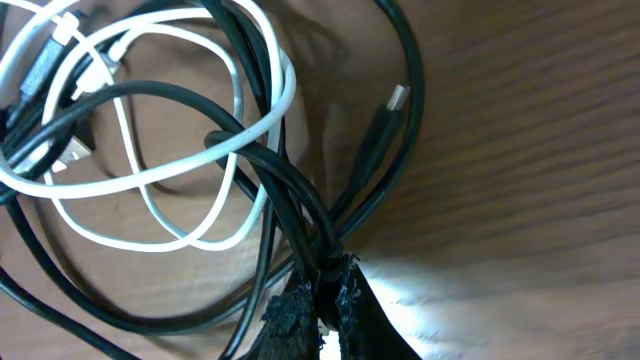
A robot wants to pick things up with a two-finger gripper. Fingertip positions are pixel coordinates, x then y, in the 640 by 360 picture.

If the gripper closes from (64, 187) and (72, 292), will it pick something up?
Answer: No

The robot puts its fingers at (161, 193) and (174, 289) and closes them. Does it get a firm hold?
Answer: Yes

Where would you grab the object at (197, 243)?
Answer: [[152, 212], [156, 272]]

